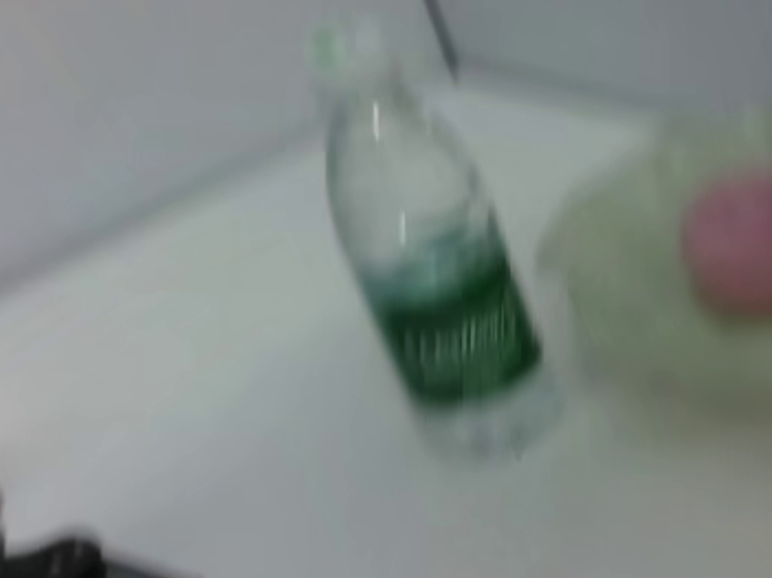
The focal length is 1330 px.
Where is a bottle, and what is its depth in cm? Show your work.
Position in the image: (414, 214)
Opposite edges: (353, 267), (494, 211)
Apparent span = √((494 − 353)² + (267 − 211)²) = 152 px
Physical span ≈ 5.6 cm
Depth = focal length × physical span ÷ apparent span = 1330 × 5.6 ÷ 152 = 49.0 cm
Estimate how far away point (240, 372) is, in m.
0.627
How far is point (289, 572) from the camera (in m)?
0.484
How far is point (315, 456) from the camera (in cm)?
54.4
